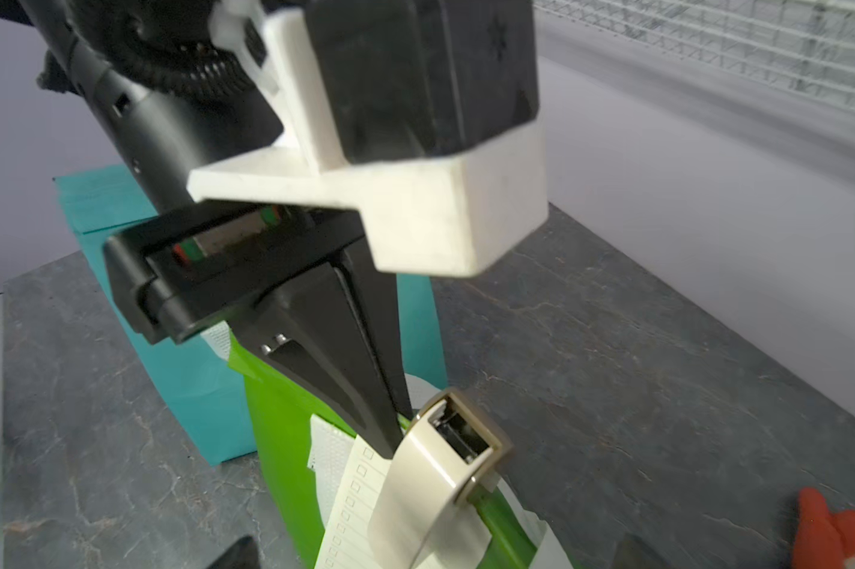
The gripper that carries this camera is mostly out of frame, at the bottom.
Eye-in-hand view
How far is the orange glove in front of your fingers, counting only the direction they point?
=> About 0.139 m, forward only.
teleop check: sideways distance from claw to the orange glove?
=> Best guess: 0.309 m to the right.
